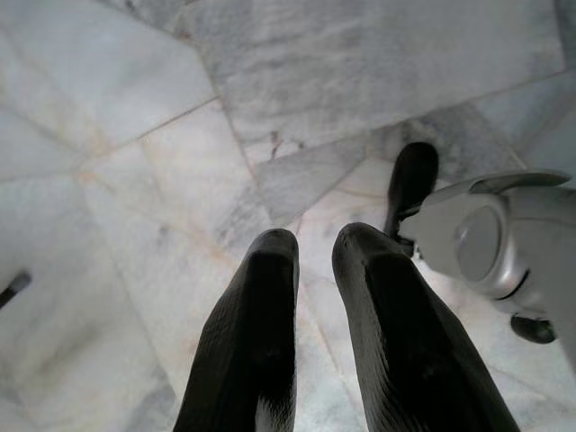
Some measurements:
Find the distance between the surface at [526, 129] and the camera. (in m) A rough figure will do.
0.57m
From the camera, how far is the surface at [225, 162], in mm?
651mm
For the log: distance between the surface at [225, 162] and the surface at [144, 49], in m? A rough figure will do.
0.26m
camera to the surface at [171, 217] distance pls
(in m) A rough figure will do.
0.68m
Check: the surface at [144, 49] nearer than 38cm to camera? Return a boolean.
false
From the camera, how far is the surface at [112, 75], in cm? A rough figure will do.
67cm
